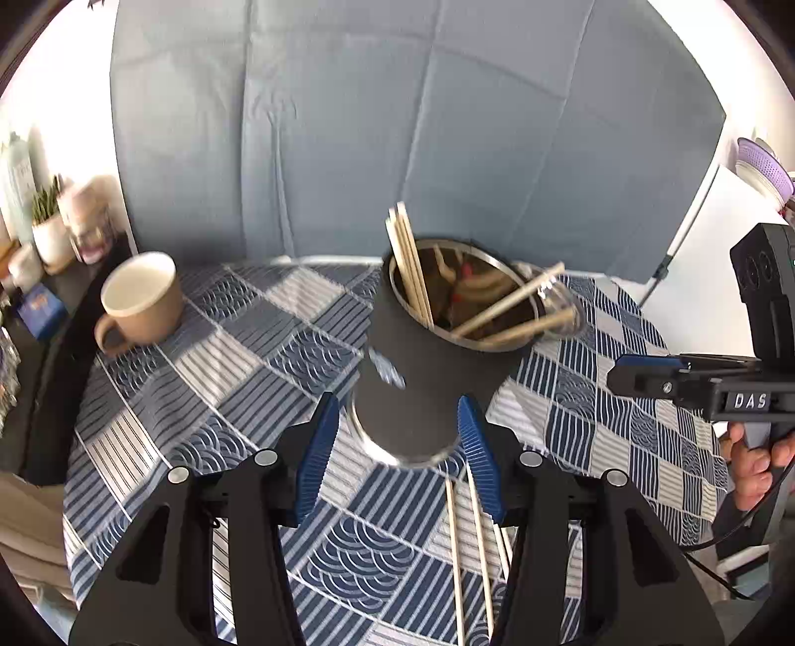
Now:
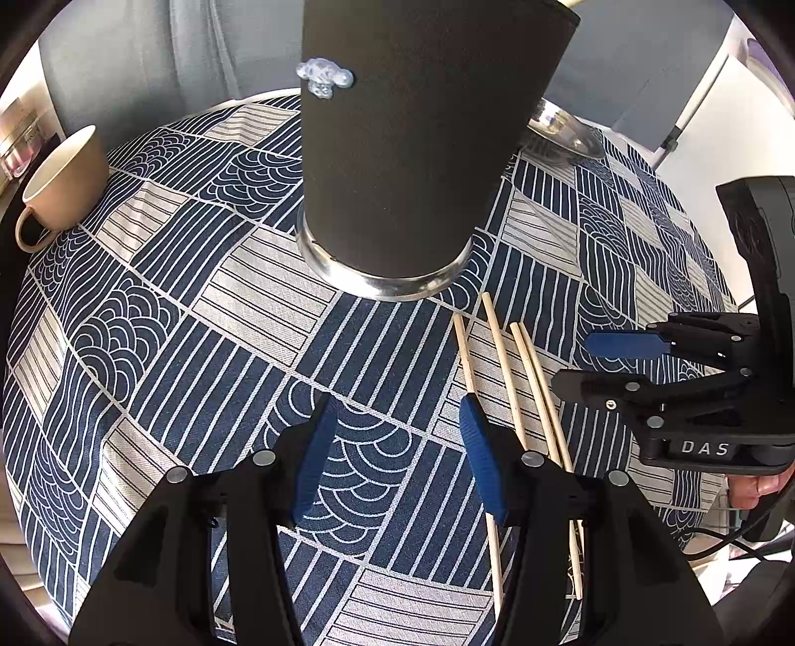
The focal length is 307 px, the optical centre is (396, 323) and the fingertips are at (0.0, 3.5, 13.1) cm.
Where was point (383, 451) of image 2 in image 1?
[396, 558]
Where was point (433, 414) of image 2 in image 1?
[427, 539]
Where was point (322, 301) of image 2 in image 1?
[363, 467]
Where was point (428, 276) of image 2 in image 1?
[433, 453]
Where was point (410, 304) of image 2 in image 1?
[418, 470]
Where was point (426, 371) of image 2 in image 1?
[425, 513]
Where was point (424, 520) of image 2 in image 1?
[418, 599]
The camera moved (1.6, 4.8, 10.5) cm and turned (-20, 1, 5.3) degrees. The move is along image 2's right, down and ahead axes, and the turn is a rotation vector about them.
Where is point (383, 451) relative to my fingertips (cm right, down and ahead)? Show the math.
In image 1: (396, 558)
Lens distortion: too large to triangulate
Depth by eye ≈ 13.8 cm
Right of the camera ≈ -0.6 cm
Down from the camera ≈ 6.2 cm
Offset = (right, down, depth) - fingertips = (-0.6, 6.2, 13.8) - (0.0, 3.5, 13.1) = (-0.6, 2.7, 0.7) cm
Would closing now pinch that exact spot? no
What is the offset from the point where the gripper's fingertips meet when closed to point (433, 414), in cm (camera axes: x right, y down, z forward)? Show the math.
In image 1: (427, 539)
Lens distortion: too large to triangulate
Depth by eye ≈ 14.9 cm
Right of the camera ≈ 1.9 cm
Down from the camera ≈ 4.6 cm
Offset = (right, down, depth) - fingertips = (1.9, 4.6, 14.9) - (0.0, 3.5, 13.1) = (1.9, 1.1, 1.8) cm
Would closing now pinch that exact spot? maybe
